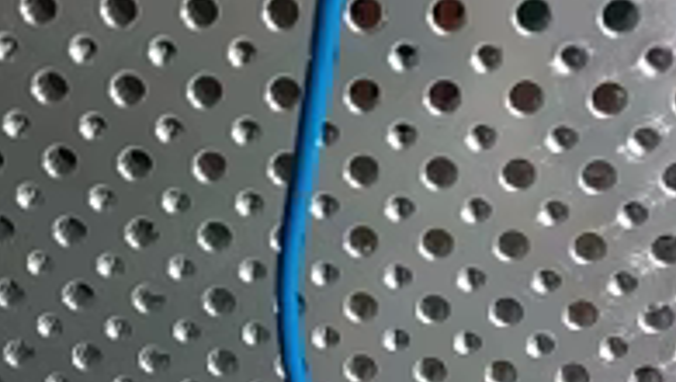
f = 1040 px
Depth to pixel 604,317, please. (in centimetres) 28.4cm
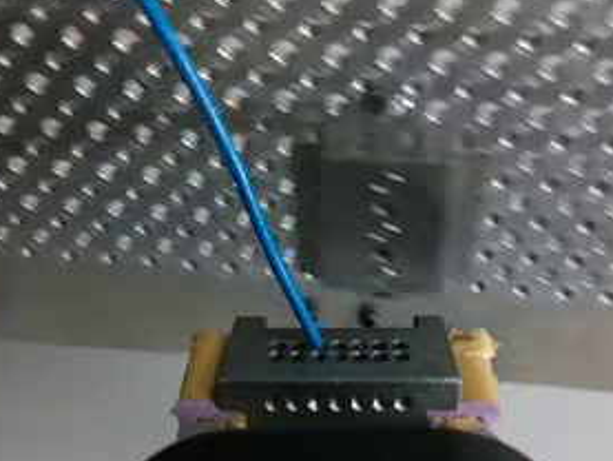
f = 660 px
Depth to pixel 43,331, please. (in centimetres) 37.0cm
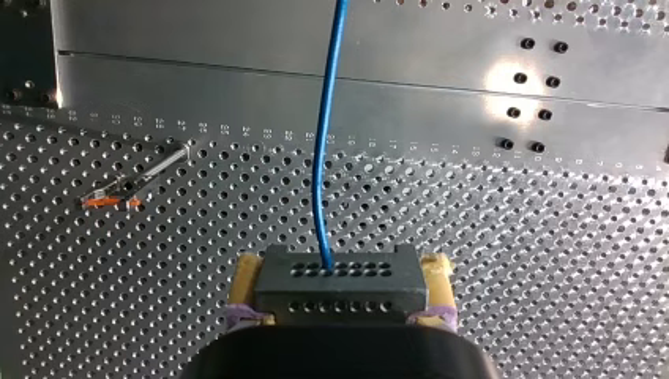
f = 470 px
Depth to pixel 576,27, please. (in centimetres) 42.2cm
